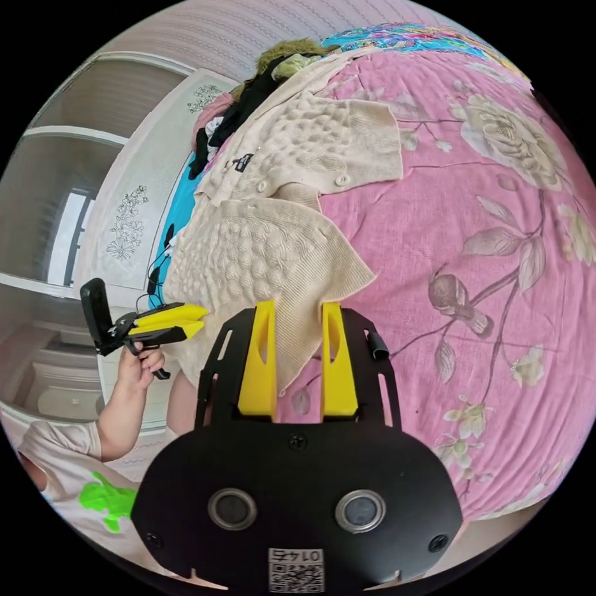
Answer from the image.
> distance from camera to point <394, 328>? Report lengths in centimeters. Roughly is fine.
approximately 11 cm
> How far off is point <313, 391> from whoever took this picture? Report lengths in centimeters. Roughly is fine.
approximately 14 cm
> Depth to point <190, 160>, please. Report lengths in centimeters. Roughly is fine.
approximately 71 cm
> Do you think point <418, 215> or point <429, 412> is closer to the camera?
point <429, 412>
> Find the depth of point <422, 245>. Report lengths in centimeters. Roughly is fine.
approximately 11 cm
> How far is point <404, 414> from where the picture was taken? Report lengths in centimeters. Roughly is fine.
approximately 10 cm
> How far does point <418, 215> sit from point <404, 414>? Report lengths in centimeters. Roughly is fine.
approximately 15 cm
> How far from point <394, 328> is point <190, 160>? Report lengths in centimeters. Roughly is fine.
approximately 119 cm
